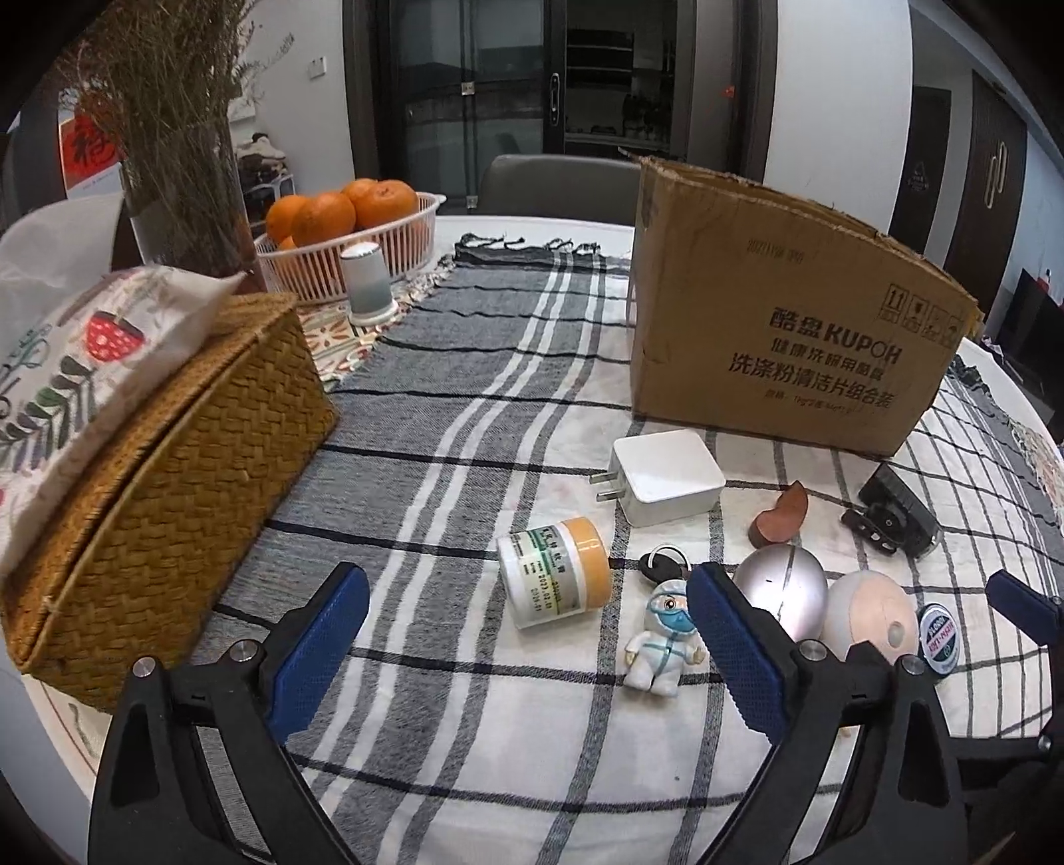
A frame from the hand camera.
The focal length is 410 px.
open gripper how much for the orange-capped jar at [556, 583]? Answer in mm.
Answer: 40
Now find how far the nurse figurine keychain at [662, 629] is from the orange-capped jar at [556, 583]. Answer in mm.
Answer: 49
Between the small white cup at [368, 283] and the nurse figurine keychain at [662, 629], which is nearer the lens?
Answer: nurse figurine keychain
